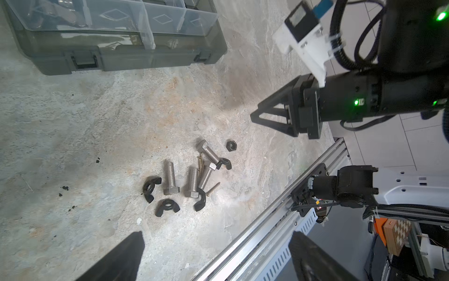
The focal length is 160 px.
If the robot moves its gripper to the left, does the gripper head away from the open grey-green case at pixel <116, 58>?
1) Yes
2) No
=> 2
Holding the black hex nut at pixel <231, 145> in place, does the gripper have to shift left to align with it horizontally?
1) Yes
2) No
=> 2
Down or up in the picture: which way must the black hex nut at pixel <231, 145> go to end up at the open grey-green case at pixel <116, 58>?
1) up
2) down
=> 1
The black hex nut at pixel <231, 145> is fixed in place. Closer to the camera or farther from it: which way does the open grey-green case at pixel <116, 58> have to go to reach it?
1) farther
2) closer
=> 1
